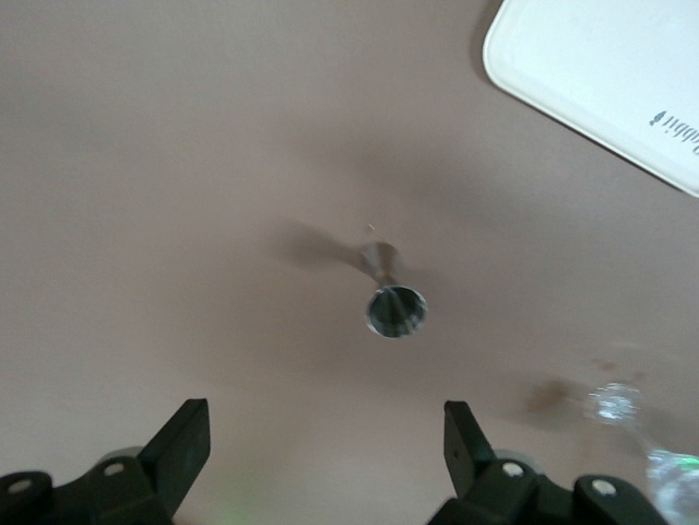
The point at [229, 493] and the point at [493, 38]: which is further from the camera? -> point at [229, 493]
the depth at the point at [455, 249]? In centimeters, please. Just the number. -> 44.6
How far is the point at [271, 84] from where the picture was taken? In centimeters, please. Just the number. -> 36.6
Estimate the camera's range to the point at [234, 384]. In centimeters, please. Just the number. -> 49.1
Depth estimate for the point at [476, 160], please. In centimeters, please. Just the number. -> 40.9
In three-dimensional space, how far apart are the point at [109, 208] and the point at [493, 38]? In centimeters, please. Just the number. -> 38.0
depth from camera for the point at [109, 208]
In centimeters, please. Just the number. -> 39.6
